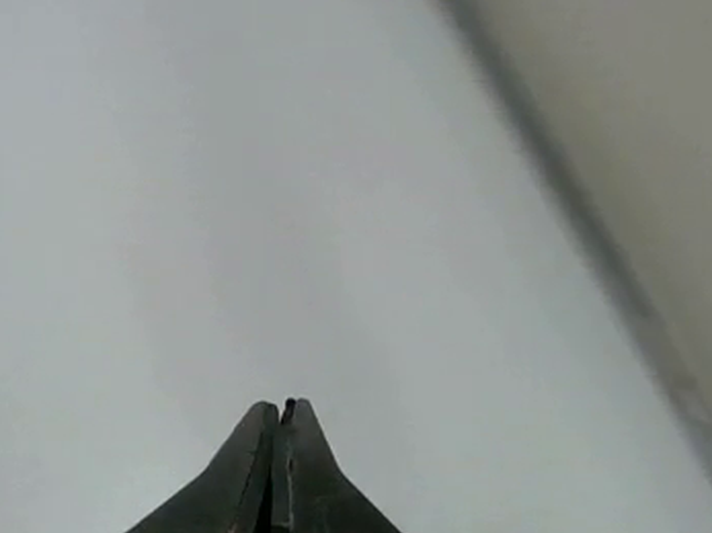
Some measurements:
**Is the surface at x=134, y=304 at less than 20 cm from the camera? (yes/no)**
No

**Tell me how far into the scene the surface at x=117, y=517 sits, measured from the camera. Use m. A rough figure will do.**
0.36 m from the camera.

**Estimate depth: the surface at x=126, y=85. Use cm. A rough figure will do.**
Approximately 46 cm.

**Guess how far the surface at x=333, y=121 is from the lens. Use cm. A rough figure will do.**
About 52 cm.

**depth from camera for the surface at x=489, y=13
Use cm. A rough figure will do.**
The camera is 59 cm from the surface at x=489, y=13.

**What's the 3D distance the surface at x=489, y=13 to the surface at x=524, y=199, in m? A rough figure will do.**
I get 0.14 m.

